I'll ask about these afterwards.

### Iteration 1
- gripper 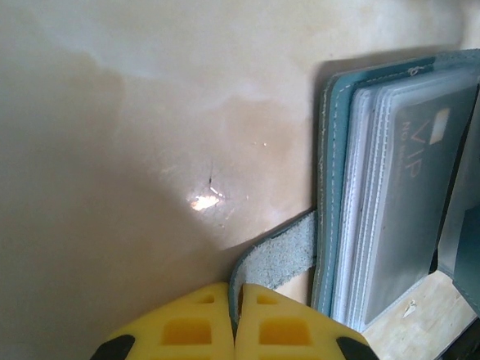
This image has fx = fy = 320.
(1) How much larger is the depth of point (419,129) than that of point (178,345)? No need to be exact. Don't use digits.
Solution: three centimetres

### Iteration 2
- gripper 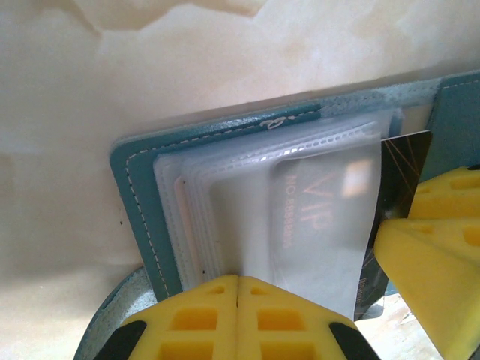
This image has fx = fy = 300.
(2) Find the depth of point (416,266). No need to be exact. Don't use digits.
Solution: nine centimetres
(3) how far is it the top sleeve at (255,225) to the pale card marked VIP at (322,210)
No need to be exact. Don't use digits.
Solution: two centimetres
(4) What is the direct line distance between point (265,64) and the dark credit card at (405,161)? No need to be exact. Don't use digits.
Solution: five centimetres

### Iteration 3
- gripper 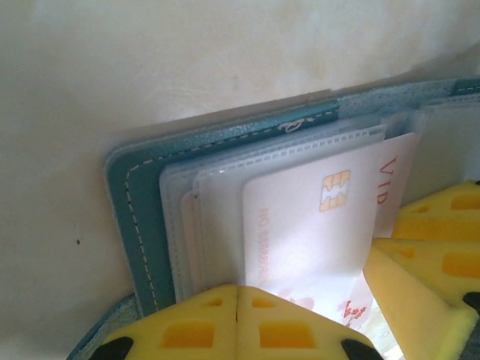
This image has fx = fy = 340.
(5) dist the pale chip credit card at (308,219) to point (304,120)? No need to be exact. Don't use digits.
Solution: three centimetres
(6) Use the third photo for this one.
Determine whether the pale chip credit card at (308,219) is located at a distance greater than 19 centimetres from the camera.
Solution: no
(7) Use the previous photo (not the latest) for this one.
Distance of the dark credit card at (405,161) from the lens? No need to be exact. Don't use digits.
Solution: nine centimetres
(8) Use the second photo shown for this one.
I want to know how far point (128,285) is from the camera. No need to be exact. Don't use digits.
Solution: nine centimetres
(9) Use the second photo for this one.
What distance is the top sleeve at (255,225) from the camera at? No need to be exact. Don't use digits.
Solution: eight centimetres
